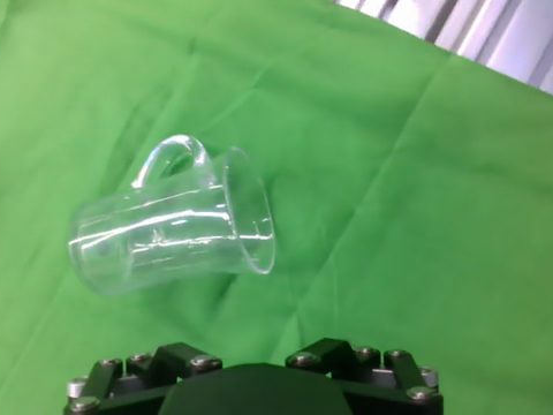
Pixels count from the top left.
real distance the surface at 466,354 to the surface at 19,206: 15 inches
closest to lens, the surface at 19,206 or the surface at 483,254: The surface at 483,254
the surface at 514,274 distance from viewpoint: 14 inches
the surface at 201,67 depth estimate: 16 inches
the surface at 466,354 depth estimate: 14 inches
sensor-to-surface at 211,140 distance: 16 inches
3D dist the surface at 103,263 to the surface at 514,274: 11 inches
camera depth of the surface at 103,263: 15 inches
